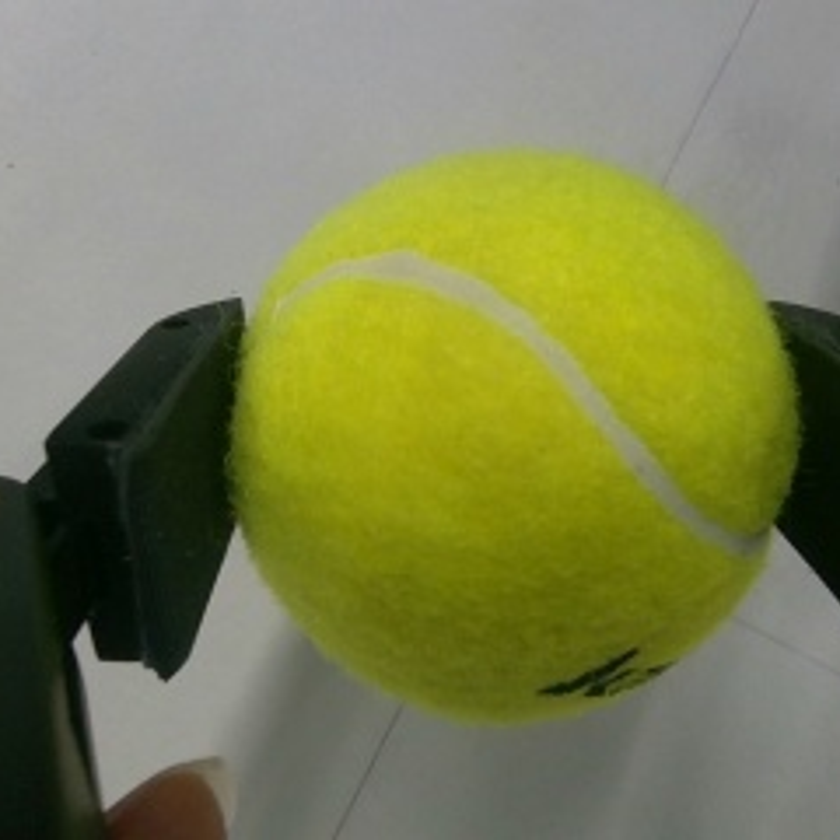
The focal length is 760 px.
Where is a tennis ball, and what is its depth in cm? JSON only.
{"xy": [516, 428], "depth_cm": 7.6}
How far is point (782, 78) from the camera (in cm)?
21.4
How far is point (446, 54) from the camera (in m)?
0.20
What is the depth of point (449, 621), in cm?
8.1
